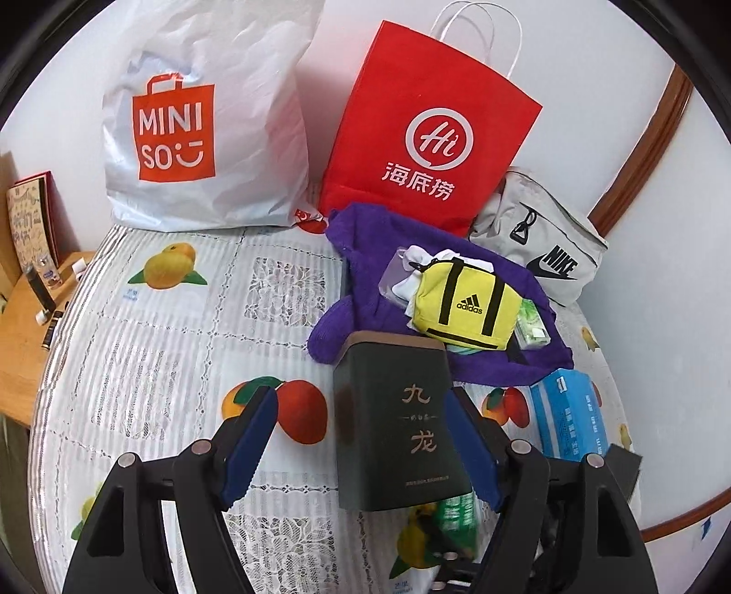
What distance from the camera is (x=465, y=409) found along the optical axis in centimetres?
9.4

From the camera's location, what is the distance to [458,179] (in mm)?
321

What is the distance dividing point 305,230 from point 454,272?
0.615 feet

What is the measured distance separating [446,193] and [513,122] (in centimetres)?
14.1

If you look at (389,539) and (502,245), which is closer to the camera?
(389,539)

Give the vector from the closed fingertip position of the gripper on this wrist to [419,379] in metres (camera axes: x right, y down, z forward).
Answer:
(0.040, 0.007, 0.056)

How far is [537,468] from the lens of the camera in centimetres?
6.0

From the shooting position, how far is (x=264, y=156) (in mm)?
209

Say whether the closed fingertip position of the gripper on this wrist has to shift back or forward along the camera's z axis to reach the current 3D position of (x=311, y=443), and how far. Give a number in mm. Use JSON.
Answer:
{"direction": "forward", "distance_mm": 66}

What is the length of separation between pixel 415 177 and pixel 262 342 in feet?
0.879

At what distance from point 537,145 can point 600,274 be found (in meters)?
0.427

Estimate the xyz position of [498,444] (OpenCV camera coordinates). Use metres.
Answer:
(0.043, 0.040, 0.073)

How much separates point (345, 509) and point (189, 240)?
0.302 meters

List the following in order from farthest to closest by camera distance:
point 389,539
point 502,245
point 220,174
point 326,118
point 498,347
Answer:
point 502,245
point 326,118
point 498,347
point 220,174
point 389,539

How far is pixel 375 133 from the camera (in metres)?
0.273

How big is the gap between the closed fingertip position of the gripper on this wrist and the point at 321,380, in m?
0.107

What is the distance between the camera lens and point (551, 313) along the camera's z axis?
37.1 cm

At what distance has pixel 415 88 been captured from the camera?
0.225 m

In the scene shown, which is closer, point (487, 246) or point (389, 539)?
point (389, 539)

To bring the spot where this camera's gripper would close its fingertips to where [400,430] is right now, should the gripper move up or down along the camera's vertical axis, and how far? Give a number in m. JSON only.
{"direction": "down", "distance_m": 0.034}

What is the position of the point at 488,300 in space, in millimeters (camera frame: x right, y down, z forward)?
(123, -17, 252)

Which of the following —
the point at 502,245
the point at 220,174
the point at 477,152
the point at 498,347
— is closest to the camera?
the point at 220,174

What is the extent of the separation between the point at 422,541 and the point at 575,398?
0.758 feet

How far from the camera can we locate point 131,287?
206 mm

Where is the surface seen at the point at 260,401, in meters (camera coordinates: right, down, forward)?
(-0.038, 0.032, 0.099)

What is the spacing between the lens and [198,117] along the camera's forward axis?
14.9 centimetres

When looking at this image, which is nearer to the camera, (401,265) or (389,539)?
(389,539)
